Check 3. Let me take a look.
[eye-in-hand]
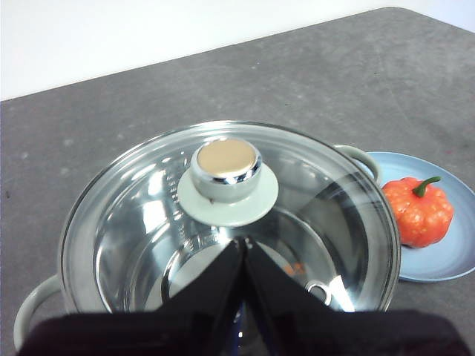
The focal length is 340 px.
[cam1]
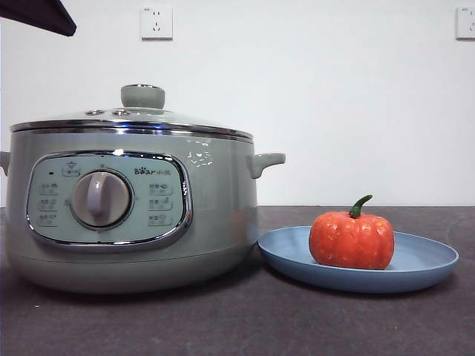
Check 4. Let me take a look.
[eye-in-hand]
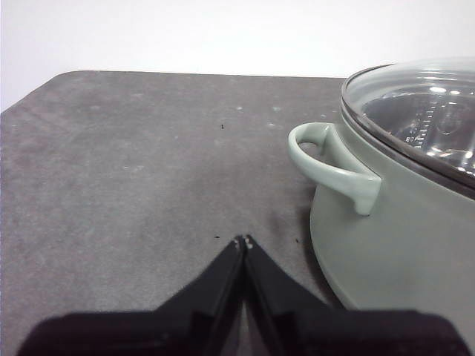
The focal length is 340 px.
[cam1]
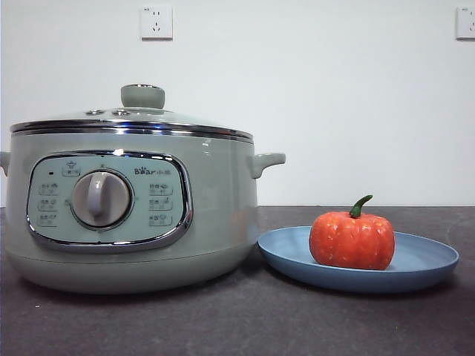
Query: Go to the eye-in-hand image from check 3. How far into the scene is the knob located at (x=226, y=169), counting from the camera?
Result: 8.2 inches.
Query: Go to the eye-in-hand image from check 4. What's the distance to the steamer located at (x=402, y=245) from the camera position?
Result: I'd estimate 7.6 inches.
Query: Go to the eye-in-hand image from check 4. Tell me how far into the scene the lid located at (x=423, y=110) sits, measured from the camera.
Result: Roughly 12.0 inches from the viewpoint.
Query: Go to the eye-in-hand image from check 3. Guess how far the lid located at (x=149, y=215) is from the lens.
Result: 11.6 inches, roughly.
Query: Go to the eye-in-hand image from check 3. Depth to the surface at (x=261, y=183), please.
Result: About 8.8 inches from the camera.
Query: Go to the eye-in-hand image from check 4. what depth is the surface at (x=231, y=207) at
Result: The depth is 13.7 inches.
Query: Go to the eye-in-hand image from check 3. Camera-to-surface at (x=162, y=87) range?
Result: Approximately 26.4 inches.
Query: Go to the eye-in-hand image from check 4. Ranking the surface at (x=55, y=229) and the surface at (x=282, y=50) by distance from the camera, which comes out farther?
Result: The surface at (x=282, y=50) is the more distant one.
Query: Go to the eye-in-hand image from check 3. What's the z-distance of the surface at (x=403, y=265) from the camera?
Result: Approximately 14.6 inches.
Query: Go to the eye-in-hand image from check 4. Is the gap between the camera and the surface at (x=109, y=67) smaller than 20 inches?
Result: nope
